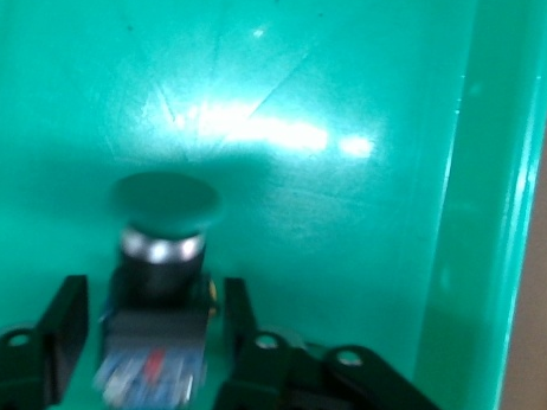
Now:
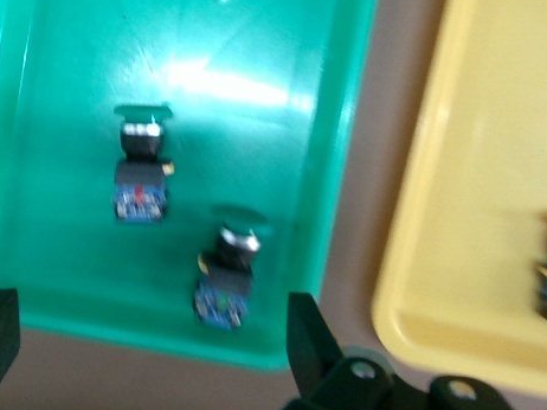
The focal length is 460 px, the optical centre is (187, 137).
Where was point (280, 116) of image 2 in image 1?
[385, 191]
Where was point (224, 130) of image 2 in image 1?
[291, 213]
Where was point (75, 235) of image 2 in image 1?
hidden
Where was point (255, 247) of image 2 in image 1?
out of view
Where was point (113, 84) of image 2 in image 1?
[110, 137]
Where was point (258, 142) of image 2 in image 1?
[350, 234]
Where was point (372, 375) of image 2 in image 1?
on the gripper
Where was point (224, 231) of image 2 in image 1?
hidden
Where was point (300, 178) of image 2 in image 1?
[423, 297]
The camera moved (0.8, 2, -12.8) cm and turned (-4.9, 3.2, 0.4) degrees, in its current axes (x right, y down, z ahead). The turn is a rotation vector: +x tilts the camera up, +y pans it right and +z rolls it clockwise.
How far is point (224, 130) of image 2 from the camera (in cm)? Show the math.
In image 1: (291, 213)
Lens distortion: small
Corrected for the turn = (291, 213) rotated by (4.9, -3.2, -0.4) degrees = (264, 172)
Shift in y = 172 − 130 = 42 px
Pixels from centre = 172 − 137 = 35 px
Depth = (focal length × move down − pixels from centre × move ahead) ÷ shift = (460 × 2 − 35 × (-12.8)) ÷ 42 = (920 − (-448)) ÷ 42 = 1368 ÷ 42 = 32.6 cm
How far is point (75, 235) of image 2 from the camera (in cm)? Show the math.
In image 1: hidden, so can't triangulate
Depth by eye ≈ 33.5 cm
